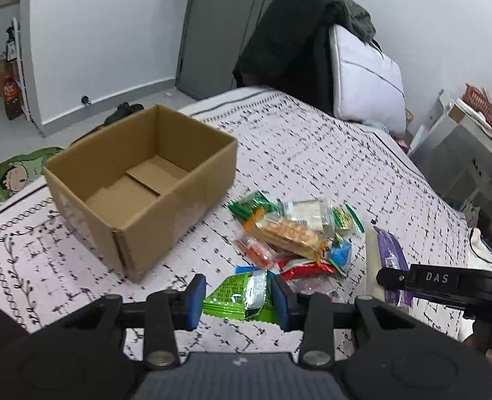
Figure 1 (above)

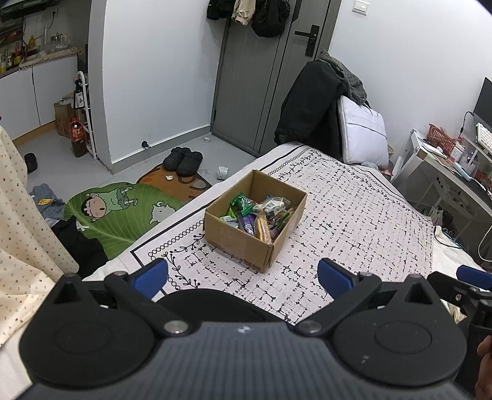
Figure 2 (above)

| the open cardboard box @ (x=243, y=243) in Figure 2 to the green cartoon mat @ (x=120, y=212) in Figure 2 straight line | 908 mm |
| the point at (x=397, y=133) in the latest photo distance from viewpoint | 1018 mm |
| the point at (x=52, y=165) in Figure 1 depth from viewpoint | 256 mm |
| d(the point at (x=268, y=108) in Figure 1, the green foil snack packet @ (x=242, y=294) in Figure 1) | 563 mm |
